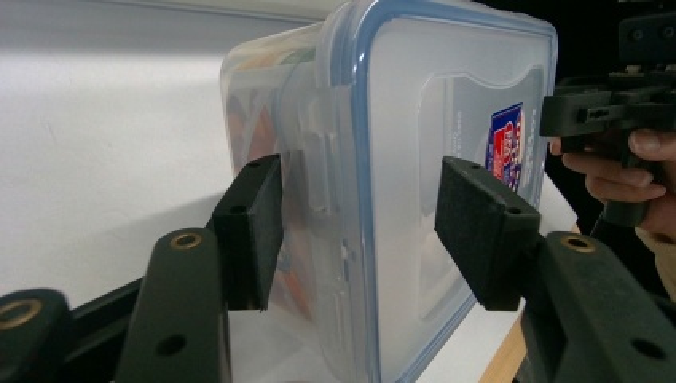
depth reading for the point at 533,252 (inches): 3.1
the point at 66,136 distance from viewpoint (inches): 6.0
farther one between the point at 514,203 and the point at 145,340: point at 514,203
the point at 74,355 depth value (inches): 2.4
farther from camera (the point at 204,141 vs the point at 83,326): point at 204,141
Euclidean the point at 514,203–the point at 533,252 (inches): 0.5
